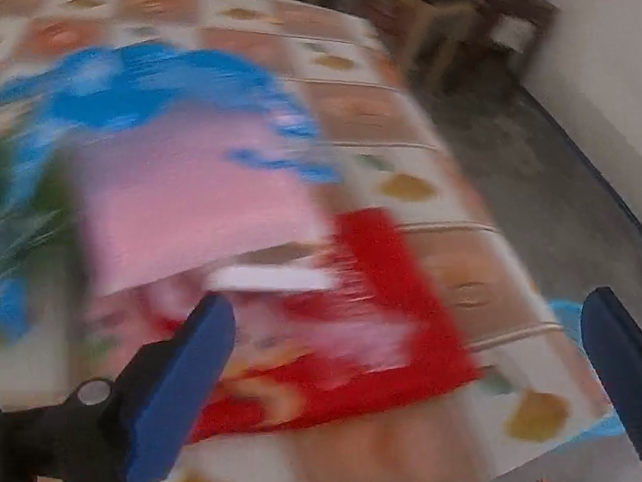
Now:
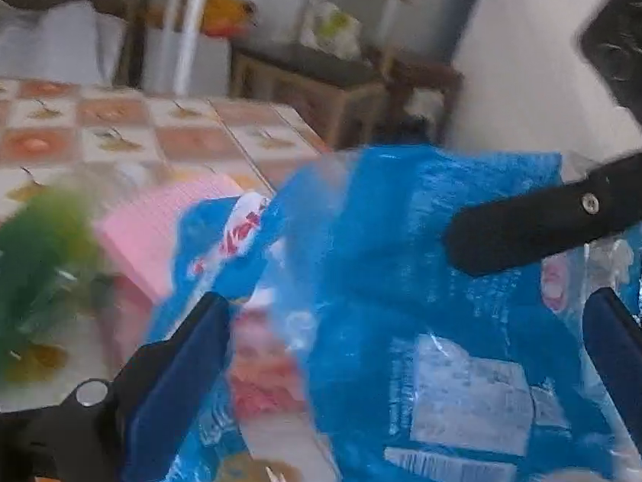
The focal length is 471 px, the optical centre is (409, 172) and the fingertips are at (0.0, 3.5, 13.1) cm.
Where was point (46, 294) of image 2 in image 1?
[12, 245]
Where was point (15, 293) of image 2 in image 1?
out of view
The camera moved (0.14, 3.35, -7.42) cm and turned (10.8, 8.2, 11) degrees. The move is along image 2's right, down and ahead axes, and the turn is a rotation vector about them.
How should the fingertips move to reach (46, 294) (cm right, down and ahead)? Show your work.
Match in image 1: (12, 245)
Lens distortion: too large to triangulate
Depth: about 19.2 cm
Right of the camera: about -19.6 cm
Down from the camera: about 6.6 cm
From the fingertips = (right, down, depth) - fingertips = (-19.6, 6.6, 19.2) - (0.0, 3.5, 13.1) = (-19.6, 3.1, 6.1) cm
Between the fingers? no
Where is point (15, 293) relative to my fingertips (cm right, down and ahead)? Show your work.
Match in image 1: out of view, so can't triangulate
Depth: about 16.9 cm
Right of the camera: about -19.9 cm
Down from the camera: about 6.1 cm
From the fingertips = (right, down, depth) - fingertips = (-19.9, 6.1, 16.9) - (0.0, 3.5, 13.1) = (-19.9, 2.6, 3.8) cm
Between the fingers? no
